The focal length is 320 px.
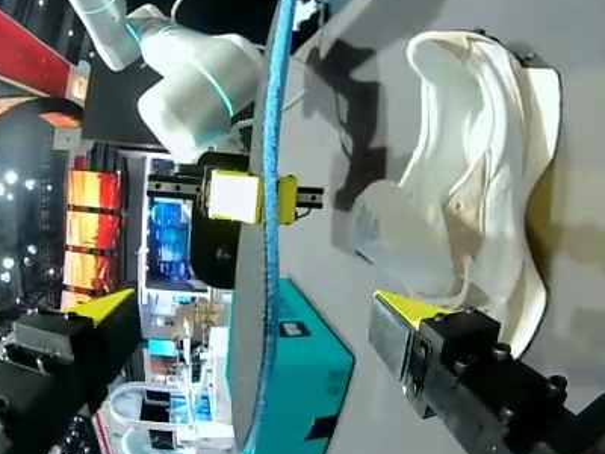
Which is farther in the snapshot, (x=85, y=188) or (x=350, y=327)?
(x=85, y=188)

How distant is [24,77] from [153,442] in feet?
21.711

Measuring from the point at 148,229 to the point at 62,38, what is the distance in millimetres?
4803

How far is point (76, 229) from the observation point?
19.057 feet

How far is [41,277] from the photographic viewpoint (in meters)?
5.449

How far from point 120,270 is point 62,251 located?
57.31 inches

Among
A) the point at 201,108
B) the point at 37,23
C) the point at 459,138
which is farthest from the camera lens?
the point at 37,23

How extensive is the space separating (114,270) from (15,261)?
231.6 cm

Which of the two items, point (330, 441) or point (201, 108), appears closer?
point (201, 108)

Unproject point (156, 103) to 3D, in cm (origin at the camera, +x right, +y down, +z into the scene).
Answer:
(-17.5, -14.6, 33.7)

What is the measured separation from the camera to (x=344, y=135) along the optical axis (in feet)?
1.793

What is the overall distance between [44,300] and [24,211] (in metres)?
2.278

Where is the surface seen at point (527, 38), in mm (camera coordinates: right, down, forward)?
(202, -150, 190)

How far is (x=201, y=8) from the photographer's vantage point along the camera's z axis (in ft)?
6.265

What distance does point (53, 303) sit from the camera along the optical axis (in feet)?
18.739

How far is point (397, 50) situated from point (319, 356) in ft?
1.496

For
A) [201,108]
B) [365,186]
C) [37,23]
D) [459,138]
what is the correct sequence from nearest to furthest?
[459,138] → [201,108] → [365,186] → [37,23]

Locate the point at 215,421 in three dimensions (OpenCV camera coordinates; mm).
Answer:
(-1308, 3271, 4459)

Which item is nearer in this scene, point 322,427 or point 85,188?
point 322,427

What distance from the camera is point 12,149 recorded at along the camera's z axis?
12.839ft

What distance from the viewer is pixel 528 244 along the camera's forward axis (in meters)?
0.211

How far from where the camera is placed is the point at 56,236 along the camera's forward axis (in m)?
5.637

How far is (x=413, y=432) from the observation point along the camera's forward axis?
311mm
